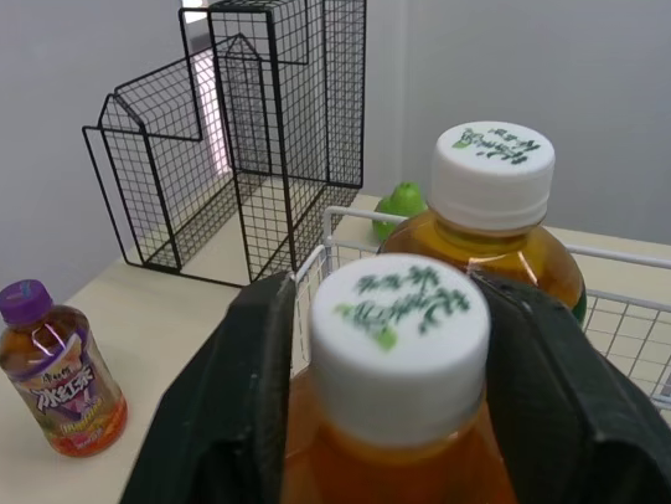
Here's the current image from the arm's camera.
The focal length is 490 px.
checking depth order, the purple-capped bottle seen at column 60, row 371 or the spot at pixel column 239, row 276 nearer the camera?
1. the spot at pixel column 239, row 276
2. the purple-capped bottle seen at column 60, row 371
2.

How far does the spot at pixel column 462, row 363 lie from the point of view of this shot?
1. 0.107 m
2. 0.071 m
2.

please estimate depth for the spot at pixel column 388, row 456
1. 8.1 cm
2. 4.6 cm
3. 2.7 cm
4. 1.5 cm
1.

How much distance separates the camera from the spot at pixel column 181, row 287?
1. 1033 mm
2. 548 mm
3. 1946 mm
2.

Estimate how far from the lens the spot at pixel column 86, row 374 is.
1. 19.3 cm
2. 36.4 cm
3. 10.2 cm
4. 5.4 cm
2.

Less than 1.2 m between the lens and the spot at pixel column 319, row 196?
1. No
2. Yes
2.

